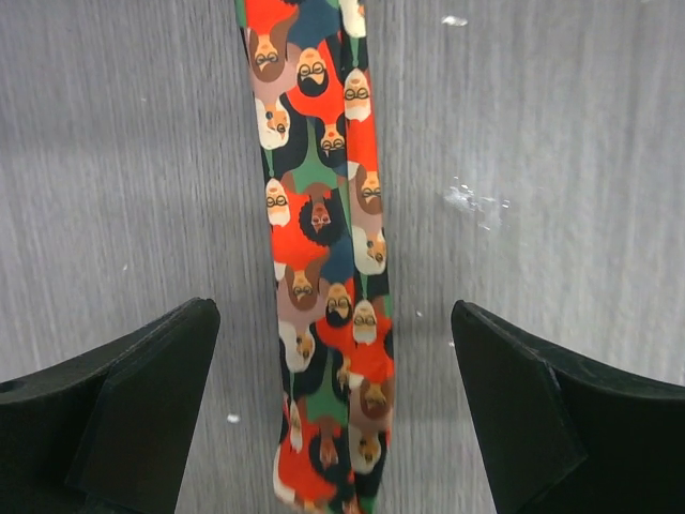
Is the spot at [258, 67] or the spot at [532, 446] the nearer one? spot at [532, 446]
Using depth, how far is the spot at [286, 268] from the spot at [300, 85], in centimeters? 6.7
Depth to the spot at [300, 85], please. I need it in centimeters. 15.0
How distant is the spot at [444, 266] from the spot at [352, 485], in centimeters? 8.9
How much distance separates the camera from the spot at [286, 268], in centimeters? 16.2
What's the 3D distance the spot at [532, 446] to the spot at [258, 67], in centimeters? 14.4
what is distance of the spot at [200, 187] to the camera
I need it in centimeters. 17.1
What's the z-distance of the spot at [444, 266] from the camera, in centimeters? 16.8
